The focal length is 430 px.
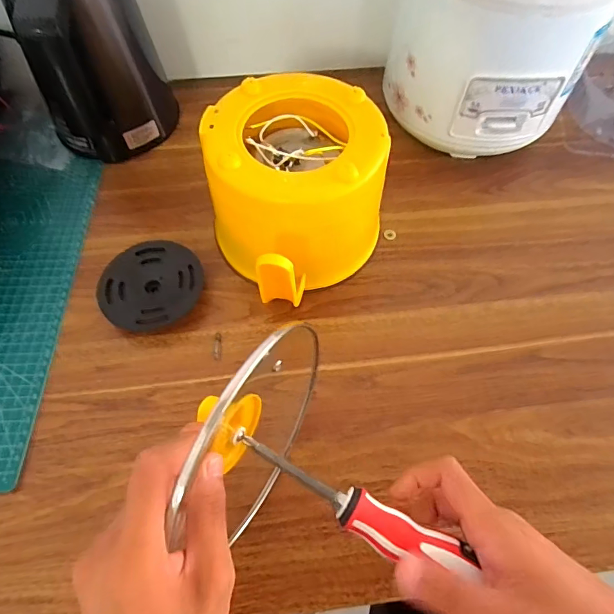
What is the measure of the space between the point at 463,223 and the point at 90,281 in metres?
0.385

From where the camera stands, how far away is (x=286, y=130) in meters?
0.400

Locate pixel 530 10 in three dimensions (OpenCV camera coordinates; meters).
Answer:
(0.191, -0.254, 0.368)

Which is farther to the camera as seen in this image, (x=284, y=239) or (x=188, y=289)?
(x=188, y=289)

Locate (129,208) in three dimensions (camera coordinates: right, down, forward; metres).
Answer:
(-0.194, -0.108, 0.468)

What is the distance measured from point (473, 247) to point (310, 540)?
1.035 ft

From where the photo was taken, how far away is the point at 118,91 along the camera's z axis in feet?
1.535

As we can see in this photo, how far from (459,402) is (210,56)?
513 mm

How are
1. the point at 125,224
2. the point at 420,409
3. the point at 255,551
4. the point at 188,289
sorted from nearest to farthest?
the point at 255,551 < the point at 420,409 < the point at 188,289 < the point at 125,224

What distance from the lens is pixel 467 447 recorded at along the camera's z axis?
0.345 meters

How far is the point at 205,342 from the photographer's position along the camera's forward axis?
0.389m

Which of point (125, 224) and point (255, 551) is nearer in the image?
point (255, 551)

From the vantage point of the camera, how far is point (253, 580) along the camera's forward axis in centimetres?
30.4

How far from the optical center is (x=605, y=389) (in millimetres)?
369

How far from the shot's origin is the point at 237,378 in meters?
0.205

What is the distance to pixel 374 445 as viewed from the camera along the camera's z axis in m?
0.349

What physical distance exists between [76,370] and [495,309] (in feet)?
1.276

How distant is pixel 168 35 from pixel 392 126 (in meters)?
0.297

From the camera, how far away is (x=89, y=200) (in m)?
0.472

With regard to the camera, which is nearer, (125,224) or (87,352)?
(87,352)

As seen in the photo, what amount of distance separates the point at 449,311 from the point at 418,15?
0.285m

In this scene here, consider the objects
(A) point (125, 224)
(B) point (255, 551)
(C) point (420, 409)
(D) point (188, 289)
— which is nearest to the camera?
(B) point (255, 551)

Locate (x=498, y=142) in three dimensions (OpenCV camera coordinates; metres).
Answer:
(0.207, -0.178, 0.464)
